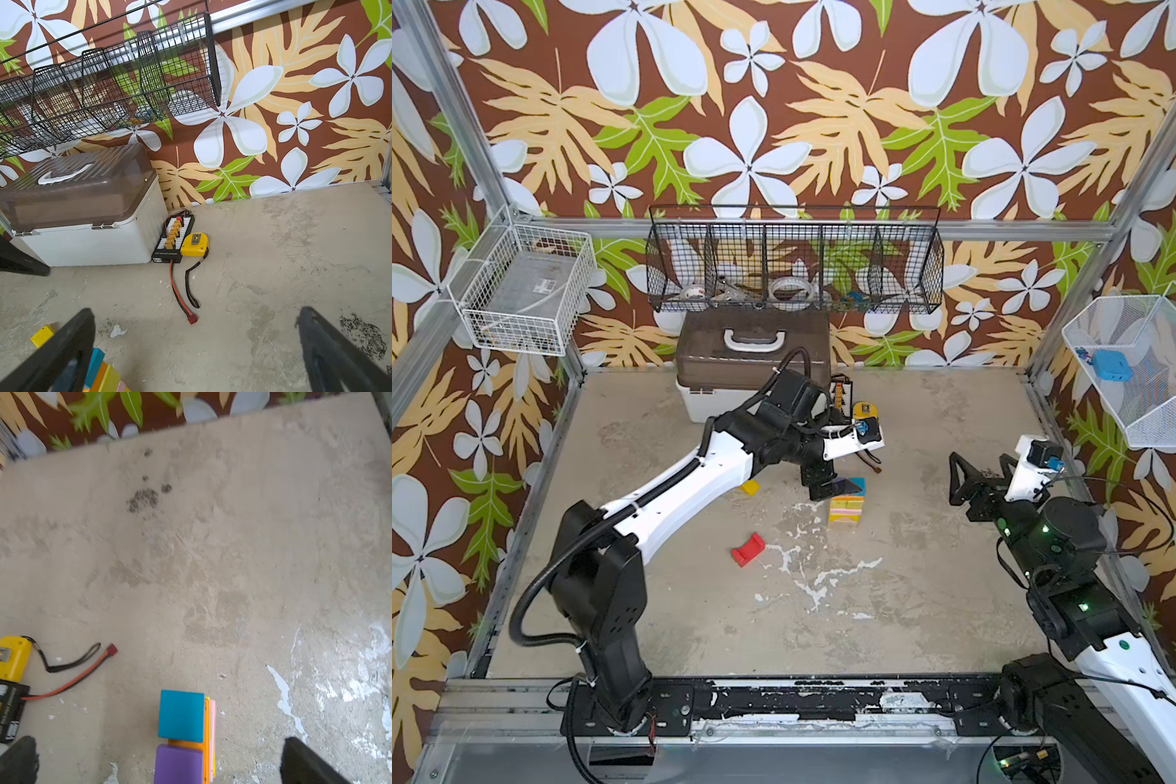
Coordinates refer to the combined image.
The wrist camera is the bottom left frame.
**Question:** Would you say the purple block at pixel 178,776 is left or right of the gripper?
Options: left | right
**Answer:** right

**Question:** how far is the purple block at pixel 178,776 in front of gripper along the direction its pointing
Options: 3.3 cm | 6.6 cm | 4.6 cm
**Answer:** 3.3 cm

